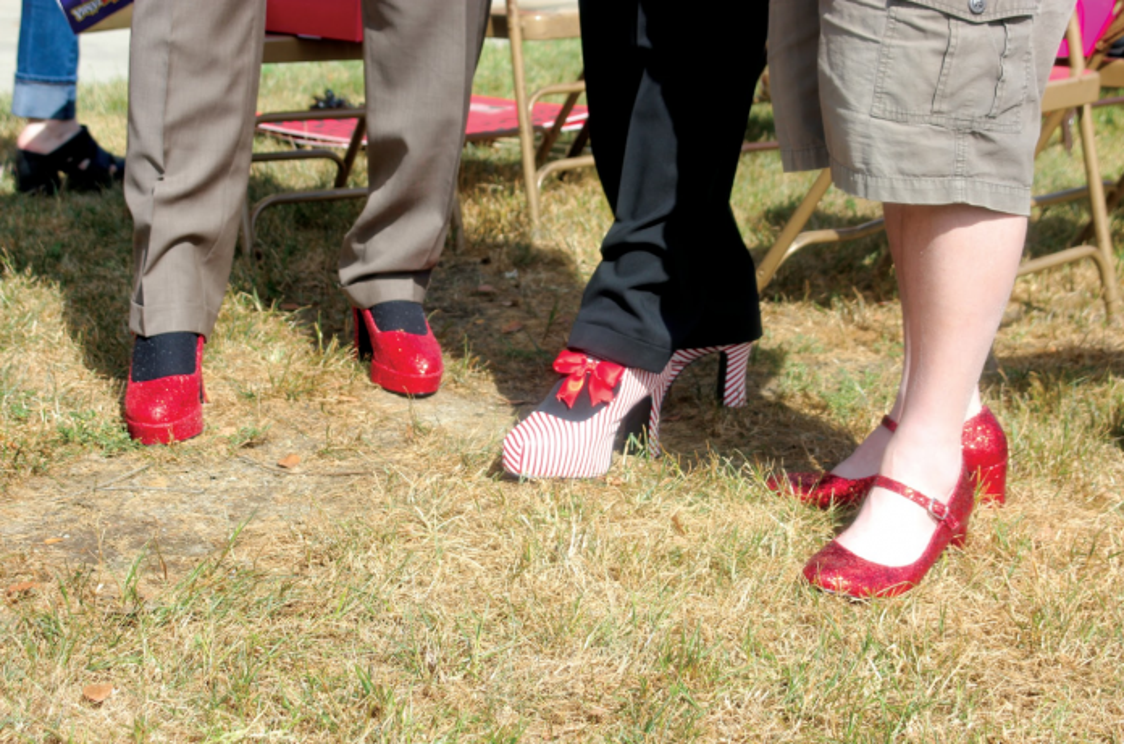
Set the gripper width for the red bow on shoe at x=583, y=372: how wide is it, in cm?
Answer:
7.3 centimeters.
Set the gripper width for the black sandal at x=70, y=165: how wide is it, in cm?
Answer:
9.2 centimeters.
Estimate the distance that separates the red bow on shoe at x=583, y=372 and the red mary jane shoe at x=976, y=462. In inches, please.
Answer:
17.2 inches.
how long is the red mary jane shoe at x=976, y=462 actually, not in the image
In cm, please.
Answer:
25.8 centimeters.
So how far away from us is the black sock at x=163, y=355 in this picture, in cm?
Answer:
189.0 centimeters.
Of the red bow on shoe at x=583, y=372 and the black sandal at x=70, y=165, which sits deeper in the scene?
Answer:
The black sandal.
